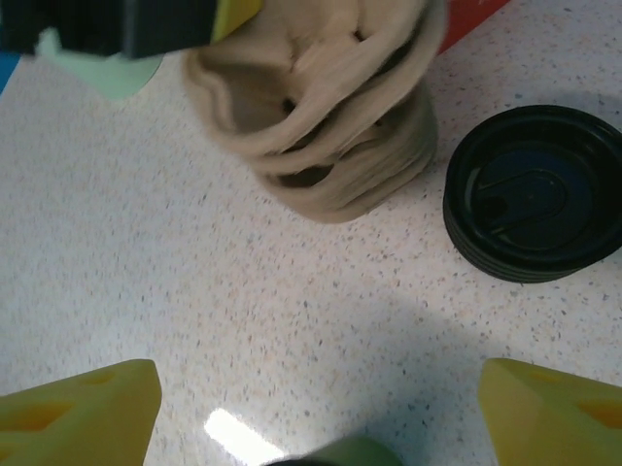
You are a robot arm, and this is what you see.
Query: To bring the black lid @ (532,203) horizontally closer to the brown cup carrier @ (314,92), is moving it leftward in the image the wrong way?
Result: No
Query: With x increasing to the right across the image, is the x-coordinate of the black lid @ (532,203) less than that of the brown cup carrier @ (314,92)?
Result: No
